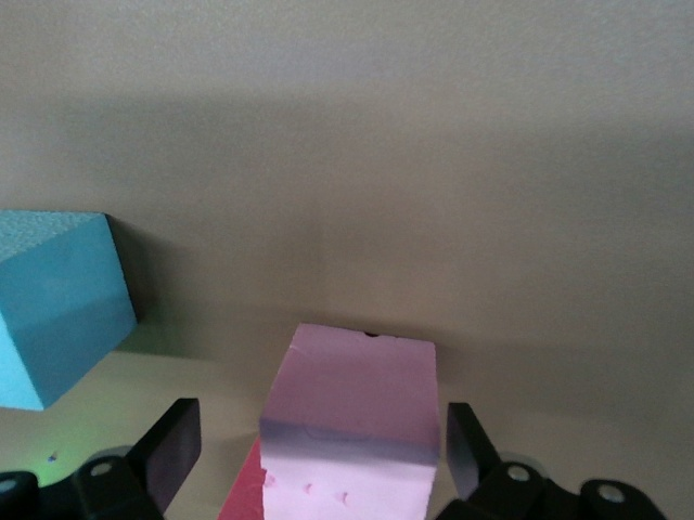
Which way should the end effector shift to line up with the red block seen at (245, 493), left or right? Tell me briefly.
Left for the red block seen at (245, 493).
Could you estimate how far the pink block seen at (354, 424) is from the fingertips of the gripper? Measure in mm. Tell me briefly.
About 29 millimeters from the pink block seen at (354, 424).
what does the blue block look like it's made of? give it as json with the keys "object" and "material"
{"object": "blue block", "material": "foam"}
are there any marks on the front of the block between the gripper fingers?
yes, there are a few small darker pink nicks on its lower part.
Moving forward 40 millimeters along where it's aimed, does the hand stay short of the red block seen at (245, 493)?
no
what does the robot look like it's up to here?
it seems to be lining up its open gripper to grab the pink block.
